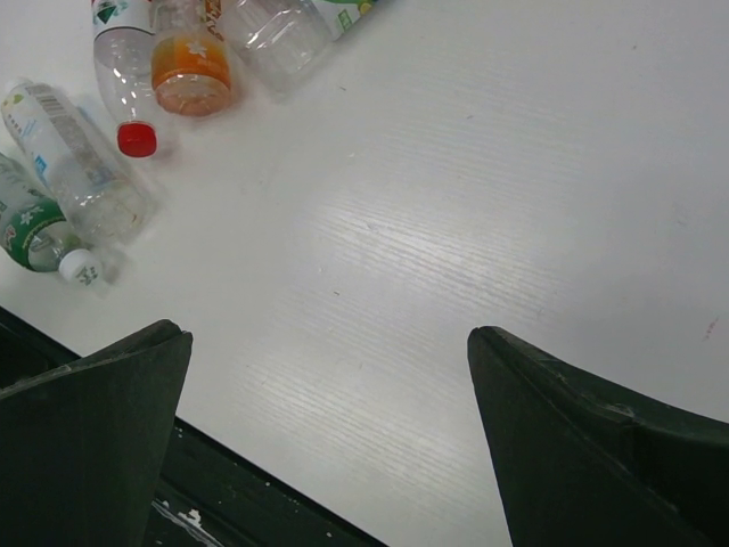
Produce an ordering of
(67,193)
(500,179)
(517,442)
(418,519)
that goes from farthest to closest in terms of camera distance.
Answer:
(67,193)
(500,179)
(418,519)
(517,442)

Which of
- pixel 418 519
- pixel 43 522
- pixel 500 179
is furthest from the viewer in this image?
pixel 500 179

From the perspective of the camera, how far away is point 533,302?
0.334 metres

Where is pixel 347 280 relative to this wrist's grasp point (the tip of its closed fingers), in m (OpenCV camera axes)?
(-0.001, -0.012, 0.225)

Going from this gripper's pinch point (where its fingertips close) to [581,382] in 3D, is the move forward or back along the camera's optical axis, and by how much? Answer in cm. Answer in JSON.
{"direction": "back", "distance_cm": 5.1}

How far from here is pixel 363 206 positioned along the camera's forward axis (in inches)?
14.98

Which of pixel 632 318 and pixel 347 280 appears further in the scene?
pixel 347 280

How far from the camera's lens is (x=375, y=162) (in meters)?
0.384

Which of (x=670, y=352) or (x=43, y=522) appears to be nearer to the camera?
(x=43, y=522)

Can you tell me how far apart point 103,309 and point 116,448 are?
0.387 metres

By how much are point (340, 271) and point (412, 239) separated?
0.198 ft

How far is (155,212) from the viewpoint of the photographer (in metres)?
0.438

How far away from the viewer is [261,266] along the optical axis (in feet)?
1.303

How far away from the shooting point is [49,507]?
76 mm

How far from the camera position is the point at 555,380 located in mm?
99

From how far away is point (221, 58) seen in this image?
0.399m

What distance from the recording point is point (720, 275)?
0.307 meters

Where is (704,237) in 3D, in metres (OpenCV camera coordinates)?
(0.209, -0.022, 0.312)

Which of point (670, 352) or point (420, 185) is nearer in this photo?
point (670, 352)

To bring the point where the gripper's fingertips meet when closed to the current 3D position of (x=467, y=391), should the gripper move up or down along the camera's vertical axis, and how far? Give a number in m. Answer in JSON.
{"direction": "down", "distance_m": 0.062}

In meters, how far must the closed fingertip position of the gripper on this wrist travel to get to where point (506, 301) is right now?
0.218

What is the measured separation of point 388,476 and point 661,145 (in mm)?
285

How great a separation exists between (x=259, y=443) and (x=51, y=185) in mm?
279

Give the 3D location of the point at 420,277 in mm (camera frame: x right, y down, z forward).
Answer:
(40, 3, 358)

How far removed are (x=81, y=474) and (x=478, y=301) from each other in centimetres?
29.0

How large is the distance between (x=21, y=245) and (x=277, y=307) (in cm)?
22.9

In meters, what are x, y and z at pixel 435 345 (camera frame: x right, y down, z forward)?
(0.049, 0.050, 0.347)
